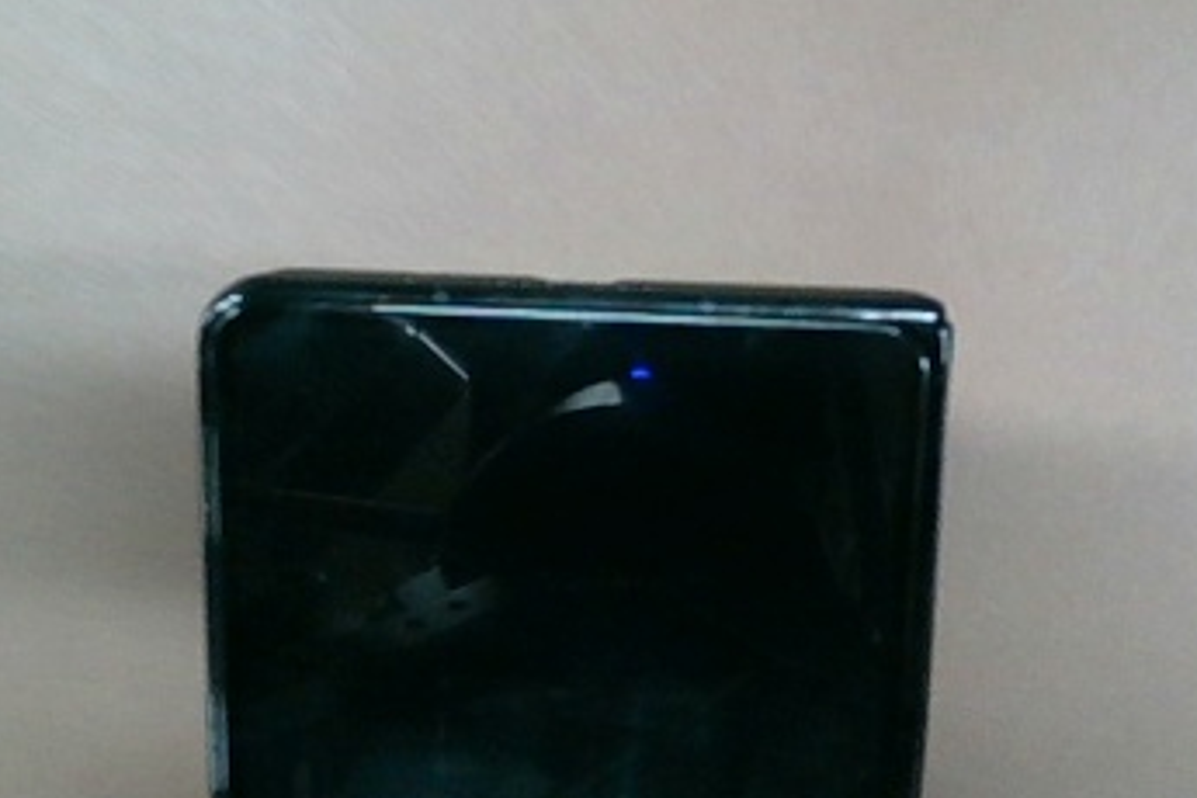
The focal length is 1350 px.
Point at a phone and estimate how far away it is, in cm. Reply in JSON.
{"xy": [574, 553], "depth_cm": 13.3}
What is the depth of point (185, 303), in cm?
18.0
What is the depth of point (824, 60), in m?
0.192
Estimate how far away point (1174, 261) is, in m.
0.207
